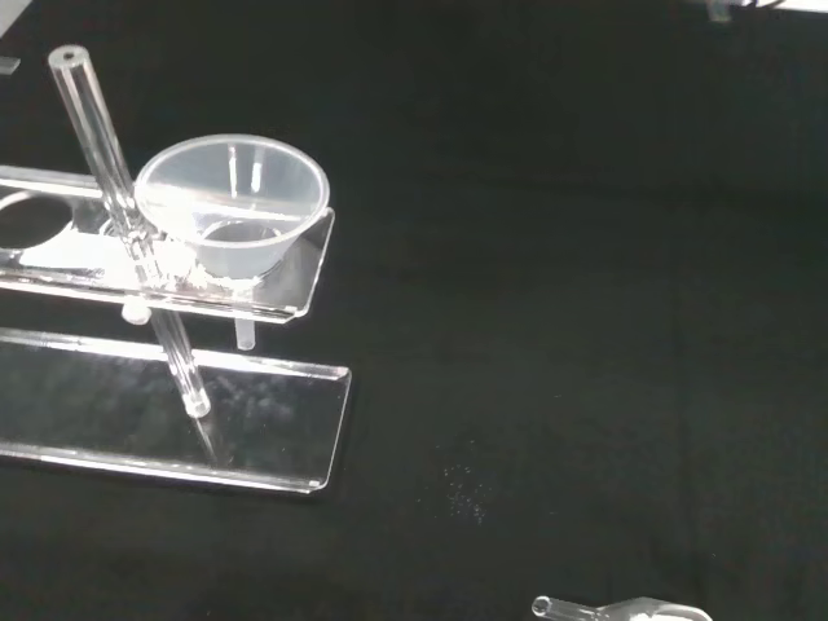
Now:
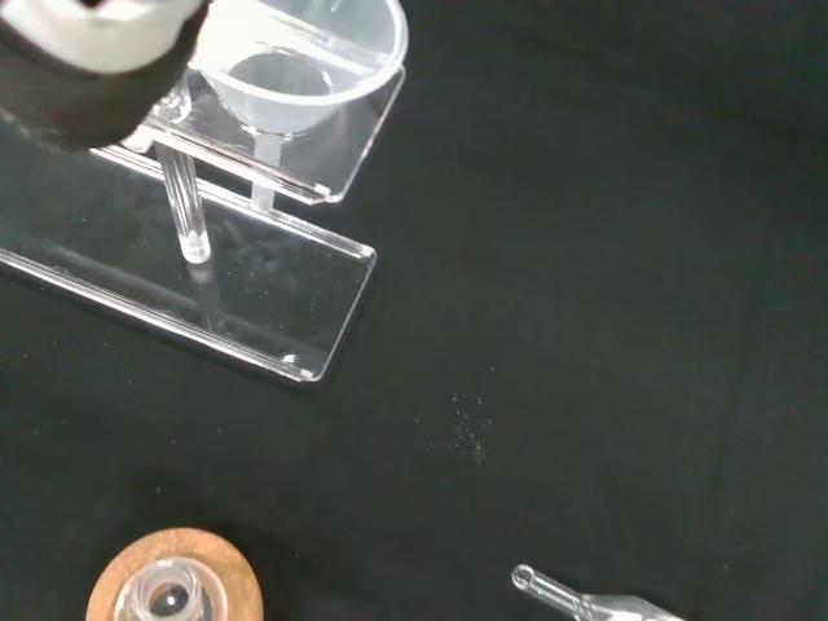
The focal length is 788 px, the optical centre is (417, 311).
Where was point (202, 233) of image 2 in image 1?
[200, 390]
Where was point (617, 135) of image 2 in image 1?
[524, 230]
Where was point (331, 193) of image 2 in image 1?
[298, 309]
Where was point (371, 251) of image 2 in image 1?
[346, 370]
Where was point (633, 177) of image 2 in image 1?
[546, 260]
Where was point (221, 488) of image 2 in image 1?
[263, 600]
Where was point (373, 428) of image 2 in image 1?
[382, 516]
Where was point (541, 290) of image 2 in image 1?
[495, 367]
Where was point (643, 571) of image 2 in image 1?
[644, 578]
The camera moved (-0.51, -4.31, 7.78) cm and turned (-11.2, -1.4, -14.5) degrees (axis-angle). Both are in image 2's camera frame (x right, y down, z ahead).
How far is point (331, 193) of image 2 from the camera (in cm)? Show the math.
In image 1: (298, 309)
Lens distortion: small
Without the rotation = (298, 309) rotated by (11.2, 1.4, 14.5) degrees = (339, 127)
Shift in y = 127 - 193 = -66 px
Pixels from centre = 127 - 311 = -184 px
Depth = (focal length * move down - pixels from centre * move ahead) / shift = (788 * (-4.31) - (-184) * 7.78) / (-66) = (-3396.28 - (-1431.52)) / (-66) = -1964.76 / (-66) = 29.8 cm
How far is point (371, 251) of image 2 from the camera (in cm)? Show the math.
In image 1: (346, 370)
Lens distortion: small
Without the rotation = (346, 370) rotated by (11.2, 1.4, 14.5) degrees = (372, 200)
Shift in y = 200 - 251 = -51 px
Pixels from centre = 200 - 311 = -111 px
Depth = (focal length * move down - pixels from centre * move ahead) / shift = (788 * (-4.31) - (-111) * 7.78) / (-51) = (-3396.28 - (-863.58)) / (-51) = -2532.7 / (-51) = 49.7 cm
